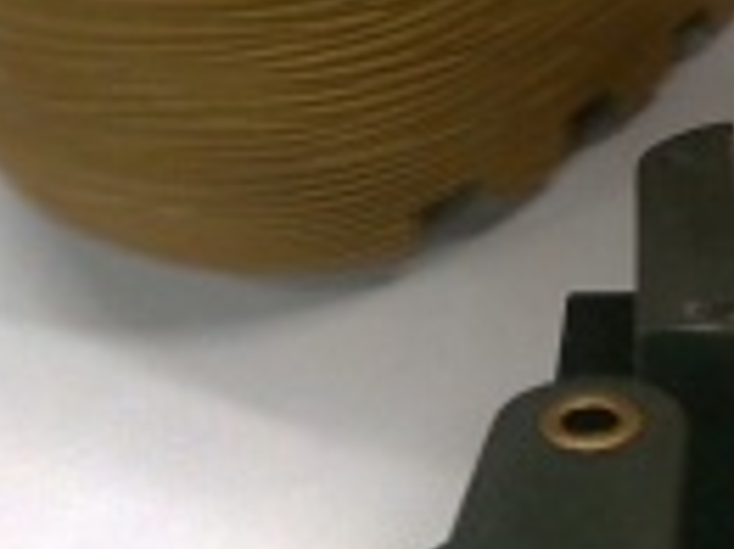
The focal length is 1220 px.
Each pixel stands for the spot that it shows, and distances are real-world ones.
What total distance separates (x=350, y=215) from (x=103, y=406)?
0.034 meters

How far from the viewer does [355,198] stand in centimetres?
12.5

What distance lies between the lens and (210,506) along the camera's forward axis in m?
0.131

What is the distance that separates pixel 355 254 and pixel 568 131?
1.21 inches

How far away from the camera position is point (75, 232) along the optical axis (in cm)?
15.4

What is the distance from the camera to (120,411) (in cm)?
14.0

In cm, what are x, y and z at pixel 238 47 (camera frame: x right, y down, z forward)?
(-1.1, -2.0, 11.0)

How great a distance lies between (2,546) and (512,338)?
0.054 meters

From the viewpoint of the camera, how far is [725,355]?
0.071 metres

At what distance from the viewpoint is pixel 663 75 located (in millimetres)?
141

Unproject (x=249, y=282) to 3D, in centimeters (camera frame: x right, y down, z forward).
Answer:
(-1.2, 0.1, 14.5)

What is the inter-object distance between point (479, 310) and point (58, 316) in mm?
47

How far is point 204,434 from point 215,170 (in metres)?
0.030

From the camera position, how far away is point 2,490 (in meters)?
0.138

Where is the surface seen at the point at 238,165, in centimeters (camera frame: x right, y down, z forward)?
(-1.1, -1.0, 12.0)

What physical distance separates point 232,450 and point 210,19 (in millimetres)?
47

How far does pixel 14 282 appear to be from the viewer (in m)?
0.152

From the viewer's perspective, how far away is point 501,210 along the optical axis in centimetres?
14.1
